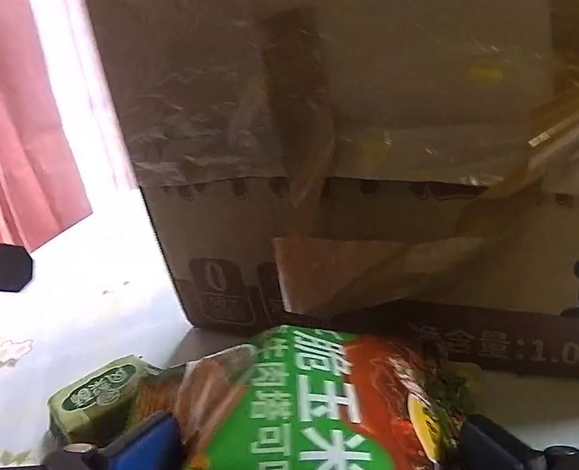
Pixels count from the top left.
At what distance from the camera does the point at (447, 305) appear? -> The point at (447, 305) sits about 0.214m away.
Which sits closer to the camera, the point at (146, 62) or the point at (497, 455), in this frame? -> The nearer one is the point at (497, 455).
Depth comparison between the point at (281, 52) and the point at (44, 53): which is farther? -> Looks like the point at (44, 53).
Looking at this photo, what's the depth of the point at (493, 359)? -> Maybe 0.215m.
